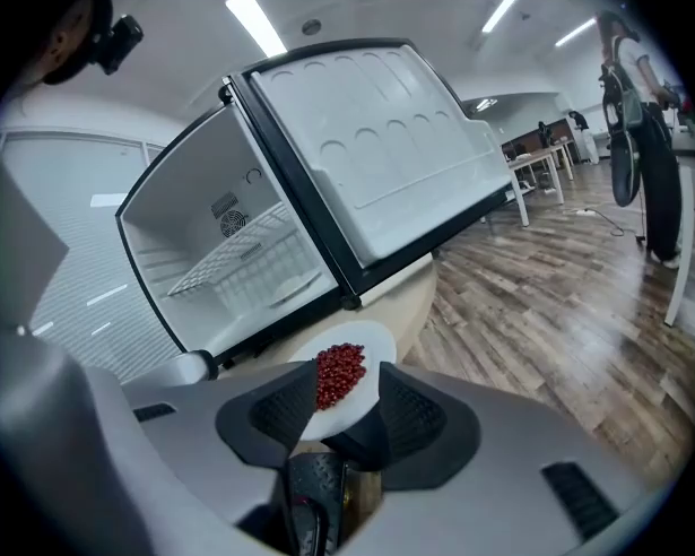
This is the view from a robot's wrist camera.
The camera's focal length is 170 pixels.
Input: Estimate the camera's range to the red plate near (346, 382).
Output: 139 mm
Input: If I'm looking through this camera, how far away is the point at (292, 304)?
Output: 309 mm
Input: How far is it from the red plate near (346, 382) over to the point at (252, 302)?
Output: 458 mm
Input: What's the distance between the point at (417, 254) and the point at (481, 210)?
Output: 162 mm
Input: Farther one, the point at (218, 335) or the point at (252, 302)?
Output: the point at (252, 302)
